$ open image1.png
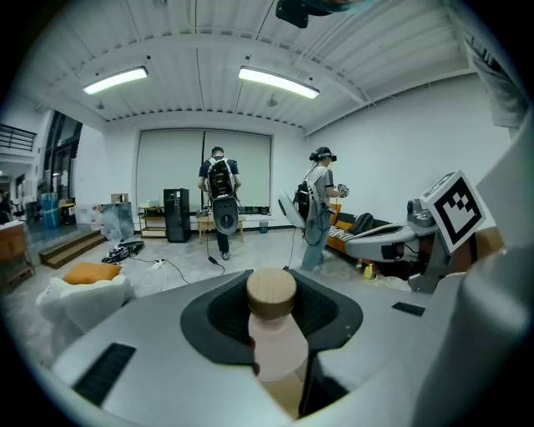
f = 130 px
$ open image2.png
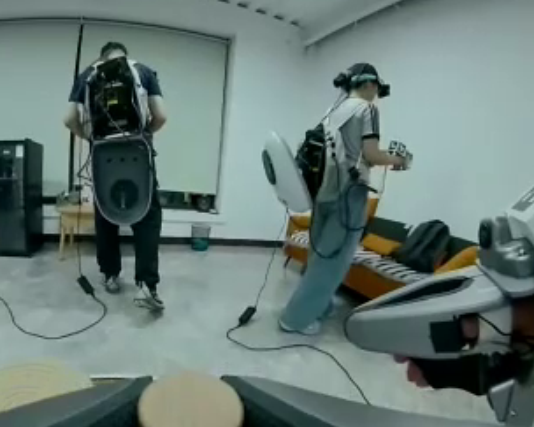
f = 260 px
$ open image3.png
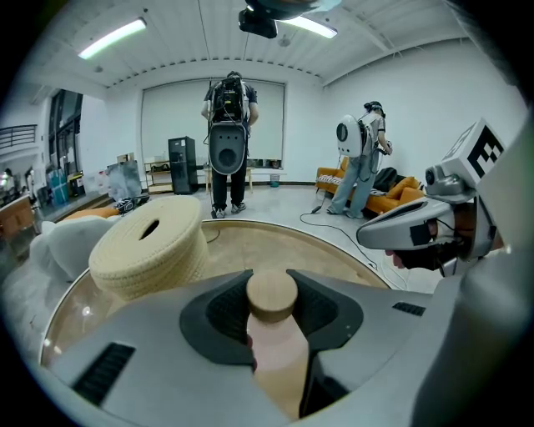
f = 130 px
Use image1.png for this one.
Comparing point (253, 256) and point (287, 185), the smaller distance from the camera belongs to point (253, 256).
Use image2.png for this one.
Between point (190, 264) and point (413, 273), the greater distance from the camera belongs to point (190, 264).
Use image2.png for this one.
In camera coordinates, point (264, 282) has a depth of 7.5 feet.
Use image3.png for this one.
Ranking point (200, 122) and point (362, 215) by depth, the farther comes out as point (200, 122).
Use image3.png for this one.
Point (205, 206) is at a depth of 5.6 feet.
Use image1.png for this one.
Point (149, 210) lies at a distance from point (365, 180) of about 15.7 feet.
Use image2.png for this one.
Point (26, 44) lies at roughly 6.5 feet from the camera.
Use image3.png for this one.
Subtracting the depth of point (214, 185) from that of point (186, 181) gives 3.0 feet.
